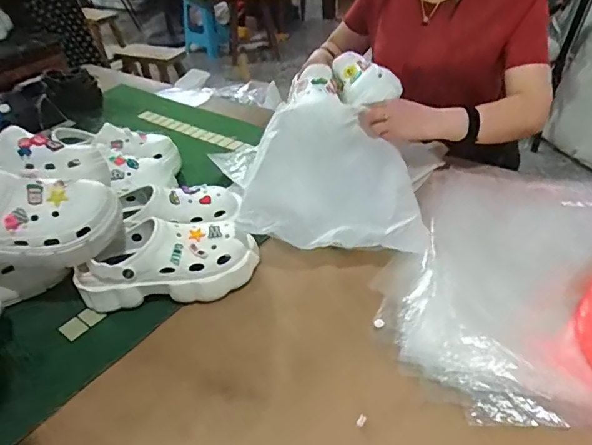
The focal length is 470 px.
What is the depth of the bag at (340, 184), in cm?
80.0
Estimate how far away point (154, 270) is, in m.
0.662
